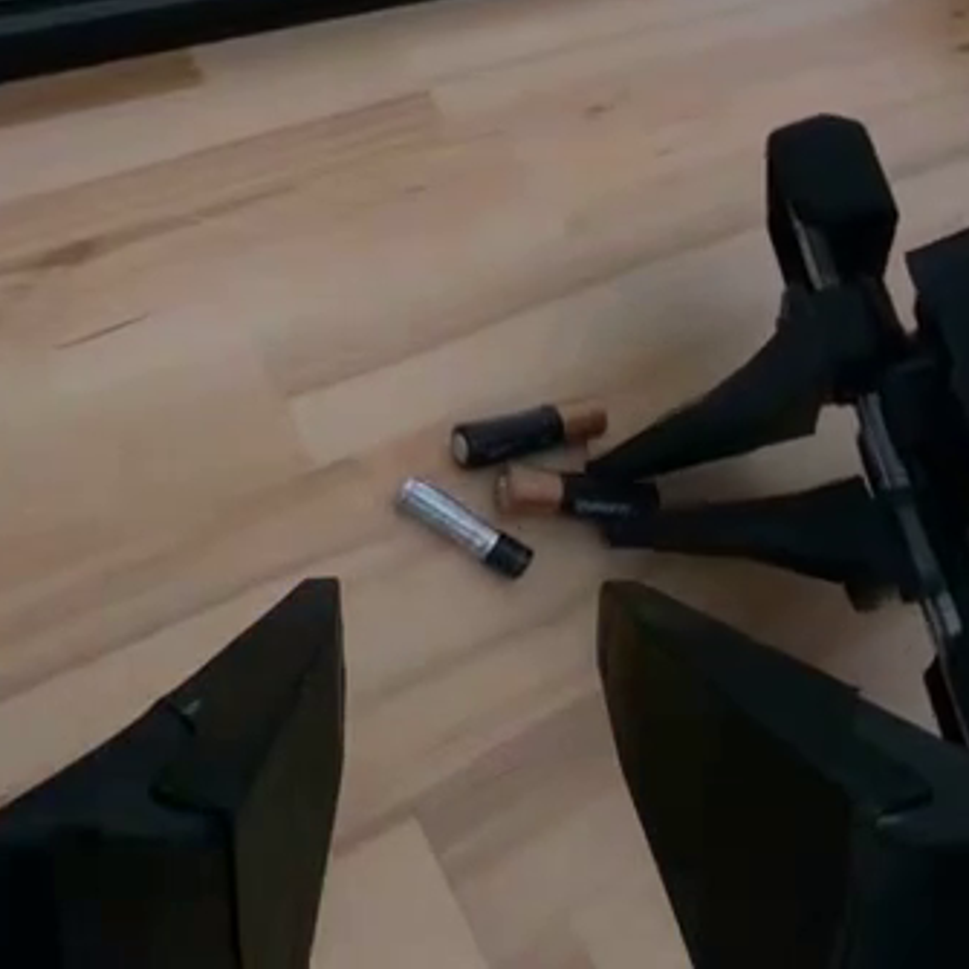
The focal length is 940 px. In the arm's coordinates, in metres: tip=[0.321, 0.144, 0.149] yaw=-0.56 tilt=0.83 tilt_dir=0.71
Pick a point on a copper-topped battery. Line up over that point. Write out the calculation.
Copper-topped battery: pixel (498, 438)
Where the gripper would land: (248, 768)
Error right in the picture ≈ 0.066 m
Error up in the picture ≈ 0.094 m
Picture right, in the arm's axes = (cos(yaw), sin(yaw)) = (cos(-0.56), sin(-0.56)) = (0.847, -0.531)
Picture up, in the arm's axes = (-sin(yaw), cos(yaw)) = (0.531, 0.847)
Move = error right · picture right + error up · picture up = 0.066 · (0.847, -0.531) + 0.094 · (0.531, 0.847) = (0.106, 0.045) m
Target = tip + move = (0.321, 0.144) + (0.106, 0.045) = (0.427, 0.189) m
Distance to move = √(0.106² + 0.045²) = 0.115 m
Already lined up (within 0.02 m)? 0.115 ≥ 0.02, so no
